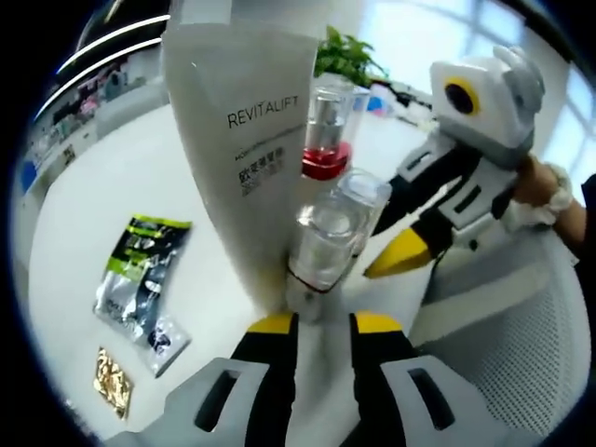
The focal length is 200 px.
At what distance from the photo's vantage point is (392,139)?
0.515 m

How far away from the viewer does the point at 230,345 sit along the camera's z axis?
0.134m

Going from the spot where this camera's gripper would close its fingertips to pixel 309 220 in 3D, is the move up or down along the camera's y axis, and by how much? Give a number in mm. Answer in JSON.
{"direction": "up", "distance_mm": 54}

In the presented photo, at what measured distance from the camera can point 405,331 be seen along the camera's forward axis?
0.164m

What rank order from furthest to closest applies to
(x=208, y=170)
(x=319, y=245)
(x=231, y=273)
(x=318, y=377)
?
(x=231, y=273) > (x=318, y=377) > (x=319, y=245) > (x=208, y=170)

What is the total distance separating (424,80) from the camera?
1.361 m

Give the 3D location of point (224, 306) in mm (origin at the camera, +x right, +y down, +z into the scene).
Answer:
(-83, 70, 156)

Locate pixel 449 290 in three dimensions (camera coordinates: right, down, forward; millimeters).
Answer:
(155, 71, 186)

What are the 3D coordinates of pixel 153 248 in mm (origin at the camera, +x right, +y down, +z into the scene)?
(-194, 22, 174)

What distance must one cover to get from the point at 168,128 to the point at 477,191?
67.4 centimetres

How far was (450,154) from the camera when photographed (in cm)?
11.8

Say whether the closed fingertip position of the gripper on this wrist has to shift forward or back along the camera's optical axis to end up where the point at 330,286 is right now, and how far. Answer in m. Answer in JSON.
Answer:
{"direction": "back", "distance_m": 0.026}

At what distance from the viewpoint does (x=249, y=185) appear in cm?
5.8

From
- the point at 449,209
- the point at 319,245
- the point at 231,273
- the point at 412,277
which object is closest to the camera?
the point at 319,245

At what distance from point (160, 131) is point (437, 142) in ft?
2.124

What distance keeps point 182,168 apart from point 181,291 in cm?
23.7

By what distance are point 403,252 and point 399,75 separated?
2.247 metres

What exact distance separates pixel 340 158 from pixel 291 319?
0.088 meters

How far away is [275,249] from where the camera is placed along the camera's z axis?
0.090 m

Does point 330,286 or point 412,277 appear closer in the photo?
point 330,286

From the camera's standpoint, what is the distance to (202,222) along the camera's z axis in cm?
21.4

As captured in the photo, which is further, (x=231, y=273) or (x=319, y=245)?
(x=231, y=273)

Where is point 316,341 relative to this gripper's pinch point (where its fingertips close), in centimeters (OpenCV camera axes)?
(0.2, 4.6, 2.7)

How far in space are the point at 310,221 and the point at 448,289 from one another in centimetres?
20.4

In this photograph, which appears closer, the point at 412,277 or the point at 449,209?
the point at 449,209

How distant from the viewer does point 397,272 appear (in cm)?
11.8

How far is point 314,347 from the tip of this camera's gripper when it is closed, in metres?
0.056
